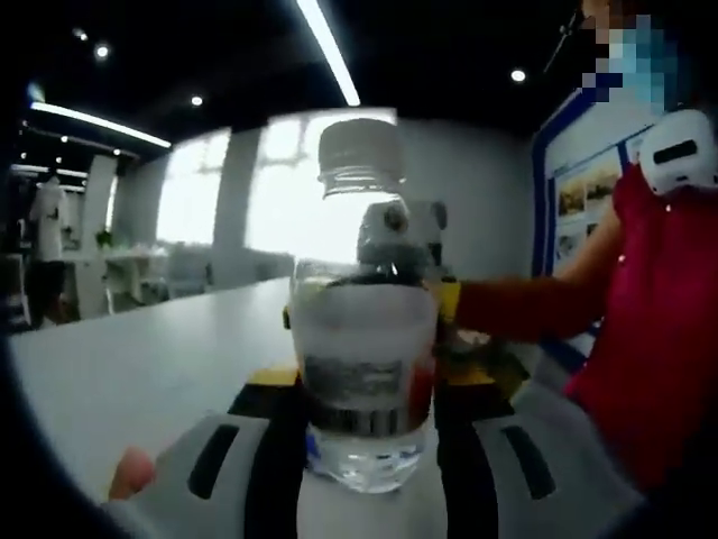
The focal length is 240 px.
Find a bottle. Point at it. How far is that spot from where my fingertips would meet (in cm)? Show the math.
Where the fingertips would meet: pixel (363, 356), depth ≈ 12.4 cm
Bottle: pixel (362, 303), depth ≈ 6.8 cm
Forward = object depth - fingertip depth = 6.8 - 12.4 = -5.6 cm
Right of the fingertips ≈ 0.1 cm
Down from the fingertips ≈ -3.9 cm
Straight-line distance = √(forward² + right² + down²) = √((-5.6)² + 0.1² + (-3.9)²) = 6.8 cm
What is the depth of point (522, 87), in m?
1.677
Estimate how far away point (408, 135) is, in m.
2.262
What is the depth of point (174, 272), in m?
1.871
